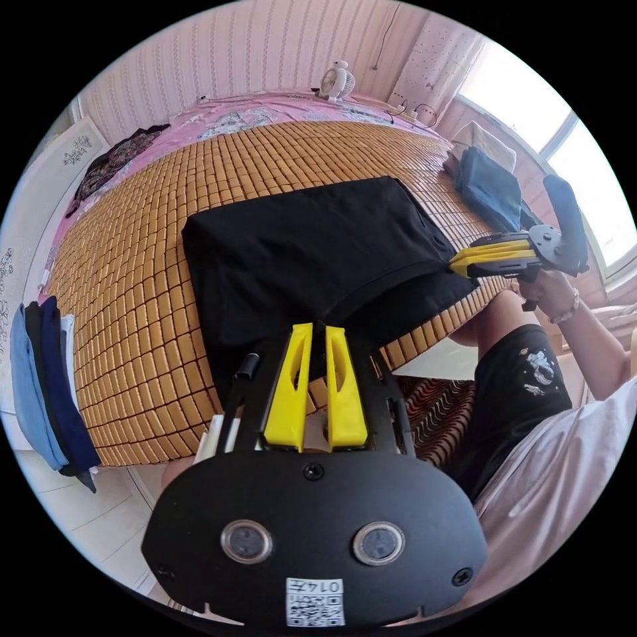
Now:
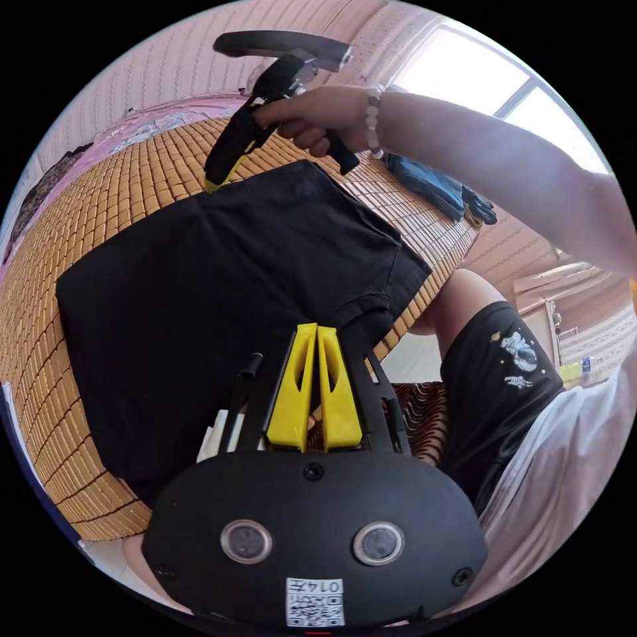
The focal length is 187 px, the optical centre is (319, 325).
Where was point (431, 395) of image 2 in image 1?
[463, 390]
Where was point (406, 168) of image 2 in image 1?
[471, 190]
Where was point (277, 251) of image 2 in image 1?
[369, 253]
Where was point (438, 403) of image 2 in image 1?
[468, 395]
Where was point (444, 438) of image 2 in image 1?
[467, 424]
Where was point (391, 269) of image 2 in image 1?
[449, 280]
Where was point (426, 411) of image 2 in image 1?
[457, 401]
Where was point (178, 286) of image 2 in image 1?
[298, 265]
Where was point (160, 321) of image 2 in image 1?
[284, 286]
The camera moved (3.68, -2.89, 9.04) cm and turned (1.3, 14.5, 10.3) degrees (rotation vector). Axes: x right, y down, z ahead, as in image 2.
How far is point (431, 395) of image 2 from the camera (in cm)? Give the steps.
In image 1: (463, 390)
Lens distortion: too large to triangulate
Depth by eye ≈ 27.9 cm
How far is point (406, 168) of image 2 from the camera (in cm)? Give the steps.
In image 1: (471, 190)
Lens distortion: too large to triangulate
Depth by eye ≈ 37.9 cm
